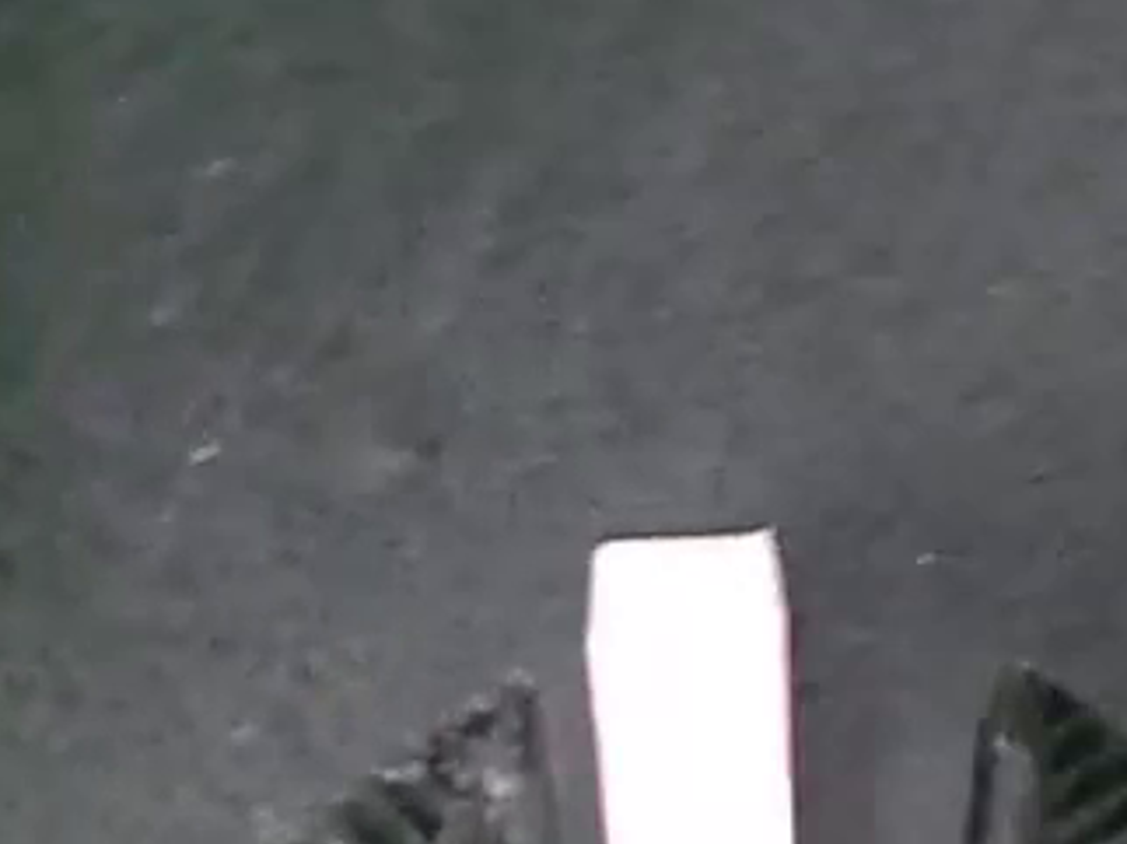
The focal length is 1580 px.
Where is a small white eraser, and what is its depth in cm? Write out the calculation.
Position in the image: (687, 611)
Edges: (607, 837), (792, 829)
Size in pixels = √((792 − 607)² + (837 − 829)²) = 185 px
Physical size ≈ 1.7 cm
Depth = focal length × physical size / size in pixels = 1580 × 1.7 / 185 = 14.5 cm
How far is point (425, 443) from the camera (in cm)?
14.5
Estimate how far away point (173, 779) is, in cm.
16.1
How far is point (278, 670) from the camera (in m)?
0.15
